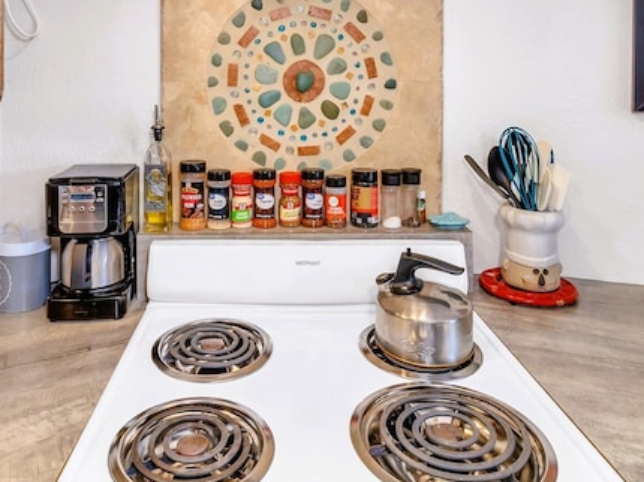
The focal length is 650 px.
Width-wise, the whisk comes in at 7cm.
Measured along its longest side, the larger of the black coffee maker and the spice jar at 192,195 is the black coffee maker.
Physically, the red trivet is about 19cm in length.
